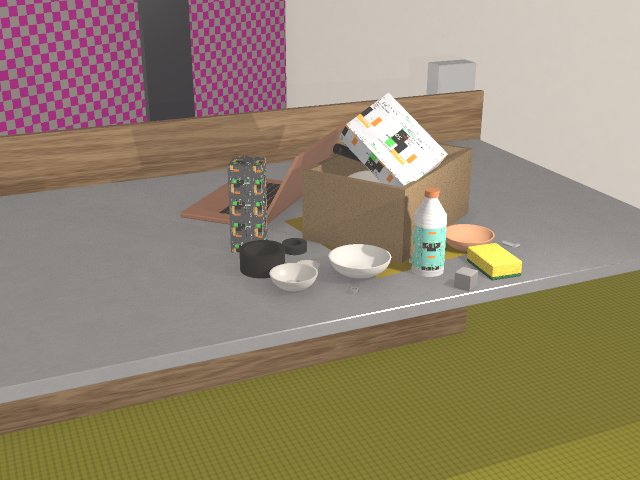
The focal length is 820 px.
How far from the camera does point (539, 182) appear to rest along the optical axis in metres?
2.336

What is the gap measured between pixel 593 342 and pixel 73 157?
6.302 ft

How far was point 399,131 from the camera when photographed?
1.836 metres

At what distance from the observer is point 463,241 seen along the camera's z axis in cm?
191.3

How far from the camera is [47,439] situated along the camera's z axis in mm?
2437

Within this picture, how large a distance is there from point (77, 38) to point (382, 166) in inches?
100.86

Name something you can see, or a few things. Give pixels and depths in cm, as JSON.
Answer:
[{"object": "box", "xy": [392, 143], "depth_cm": 182.0}]

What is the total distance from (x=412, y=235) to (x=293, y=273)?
0.292 meters

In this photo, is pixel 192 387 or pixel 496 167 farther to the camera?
pixel 192 387

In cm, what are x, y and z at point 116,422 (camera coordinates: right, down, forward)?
(-62.4, 56.0, 251.8)

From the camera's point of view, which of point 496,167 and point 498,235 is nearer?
point 498,235

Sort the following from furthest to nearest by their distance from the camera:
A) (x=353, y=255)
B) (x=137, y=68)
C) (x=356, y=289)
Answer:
(x=137, y=68) > (x=353, y=255) > (x=356, y=289)

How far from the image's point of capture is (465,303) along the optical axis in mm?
1673

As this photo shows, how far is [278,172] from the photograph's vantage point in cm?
241.8

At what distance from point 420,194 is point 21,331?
0.874 meters

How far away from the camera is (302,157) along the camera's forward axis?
1920 mm

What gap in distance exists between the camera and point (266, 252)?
1803 mm

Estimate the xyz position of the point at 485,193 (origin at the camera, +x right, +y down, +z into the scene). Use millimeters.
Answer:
(453, -127, 2245)
